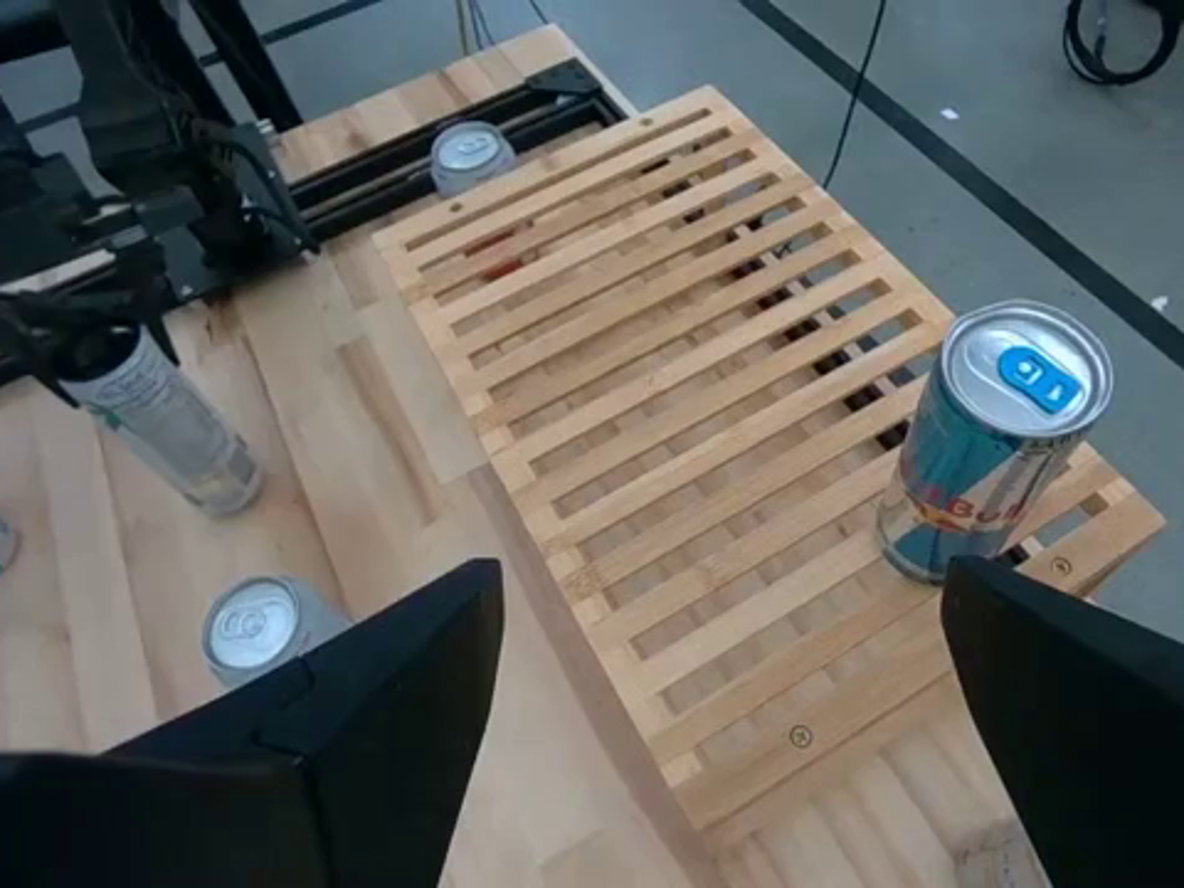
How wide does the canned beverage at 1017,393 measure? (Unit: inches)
About 1.9 in.

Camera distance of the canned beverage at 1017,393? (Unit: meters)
About 0.248 m.

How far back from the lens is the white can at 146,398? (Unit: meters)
About 0.499 m.

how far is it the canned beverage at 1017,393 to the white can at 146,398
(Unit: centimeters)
About 50.1 cm.

